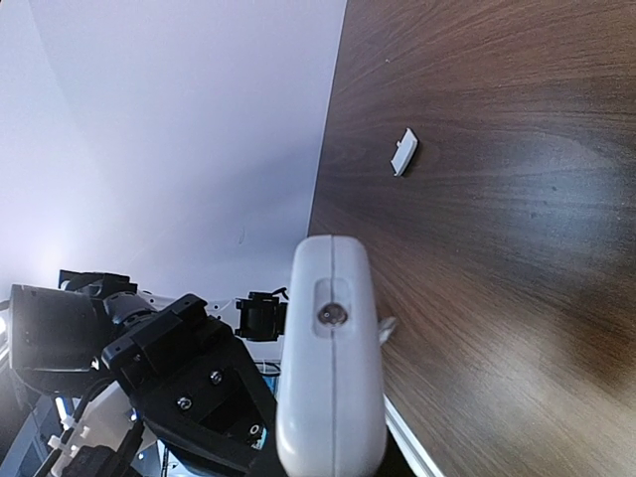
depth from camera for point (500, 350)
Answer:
It's 21.1 cm away.
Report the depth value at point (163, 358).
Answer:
Estimated at 14.5 cm.
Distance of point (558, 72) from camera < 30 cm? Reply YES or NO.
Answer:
YES
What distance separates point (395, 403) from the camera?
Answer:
It's 33.2 cm away.
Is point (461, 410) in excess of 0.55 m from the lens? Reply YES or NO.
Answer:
NO
